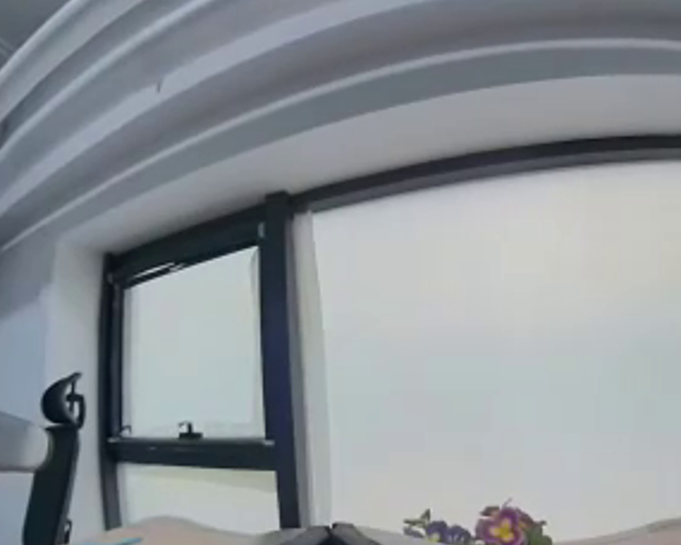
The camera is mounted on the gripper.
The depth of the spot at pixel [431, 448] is 0.97 m.
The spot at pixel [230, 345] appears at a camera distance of 1.25 m.
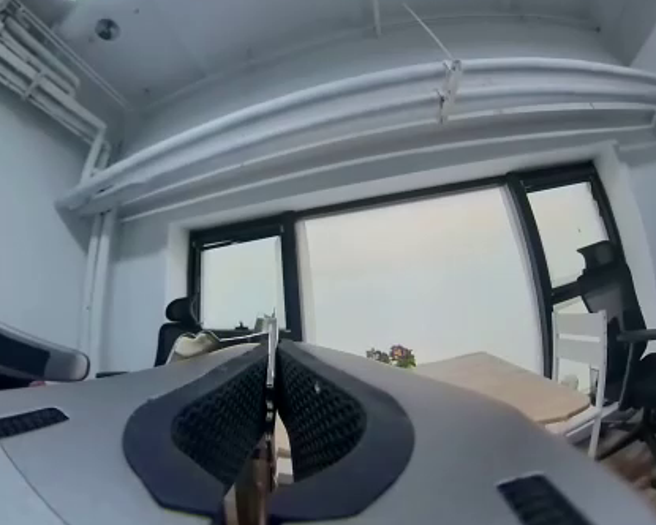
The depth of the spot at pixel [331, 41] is 1.55 m.
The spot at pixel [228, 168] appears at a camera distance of 1.36 m.
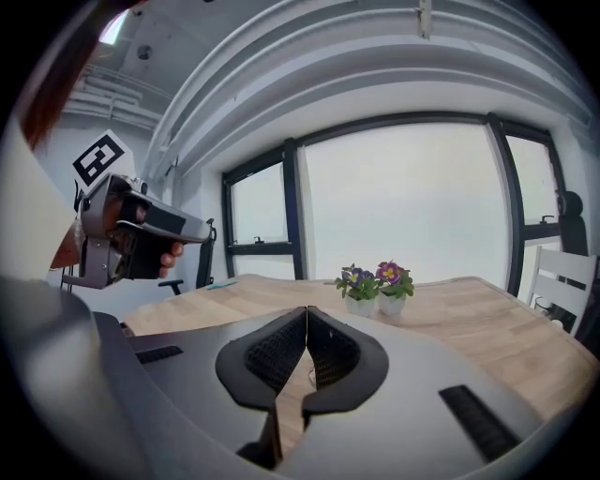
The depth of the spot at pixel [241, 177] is 1.34 m.
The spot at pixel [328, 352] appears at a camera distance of 0.07 m.
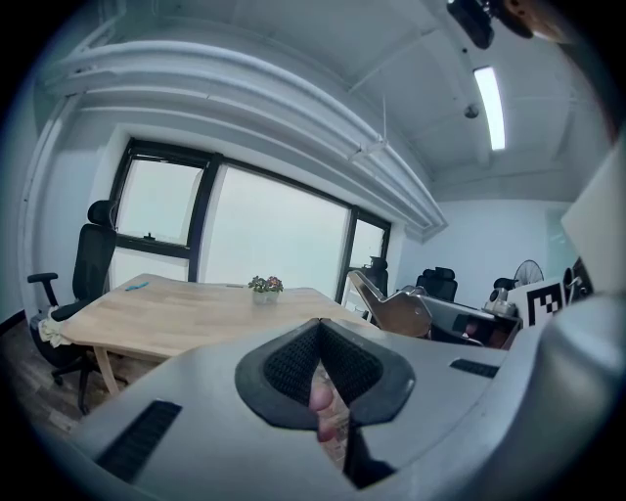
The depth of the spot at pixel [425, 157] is 2.27 m.
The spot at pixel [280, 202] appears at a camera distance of 1.48 m.
